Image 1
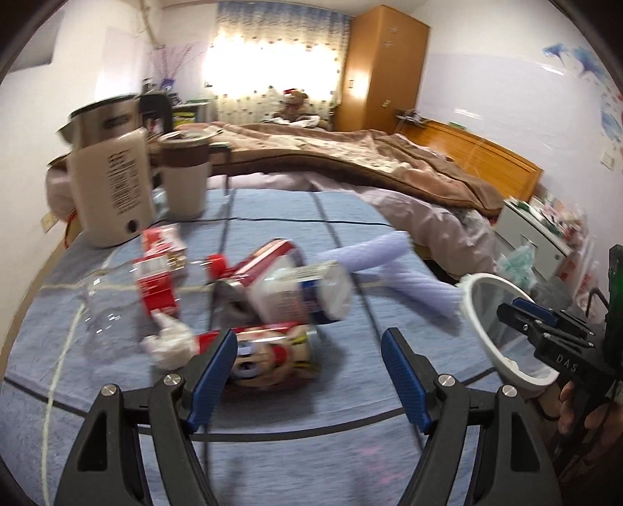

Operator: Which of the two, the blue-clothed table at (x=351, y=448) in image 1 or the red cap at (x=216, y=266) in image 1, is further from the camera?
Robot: The red cap
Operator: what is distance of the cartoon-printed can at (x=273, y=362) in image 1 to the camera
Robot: Approximately 14.8 cm
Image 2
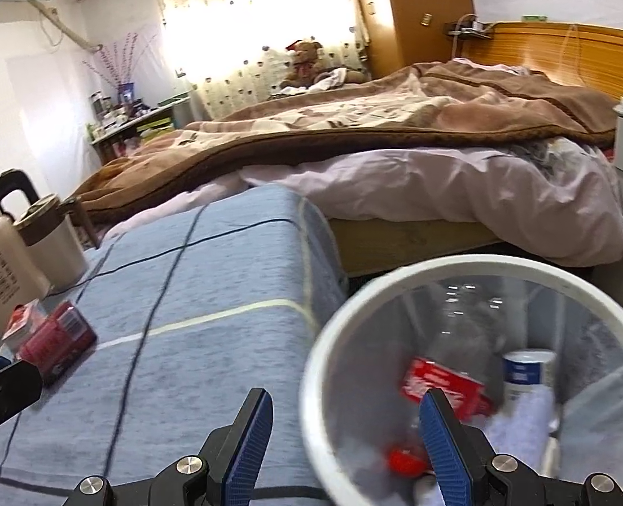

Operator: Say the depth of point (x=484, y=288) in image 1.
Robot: Approximately 36.2 cm
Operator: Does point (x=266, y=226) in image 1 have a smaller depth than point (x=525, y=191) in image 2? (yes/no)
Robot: Yes
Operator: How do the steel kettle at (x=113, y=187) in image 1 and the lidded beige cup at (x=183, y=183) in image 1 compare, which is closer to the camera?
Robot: The steel kettle
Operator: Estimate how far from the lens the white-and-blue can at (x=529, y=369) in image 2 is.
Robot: Approximately 22.6 cm
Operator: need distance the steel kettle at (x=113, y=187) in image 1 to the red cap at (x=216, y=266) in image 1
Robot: Approximately 21.1 cm
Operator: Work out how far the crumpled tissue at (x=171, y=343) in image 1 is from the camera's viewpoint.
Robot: Approximately 15.2 cm
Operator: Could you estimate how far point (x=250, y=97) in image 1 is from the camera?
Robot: Approximately 210.5 cm
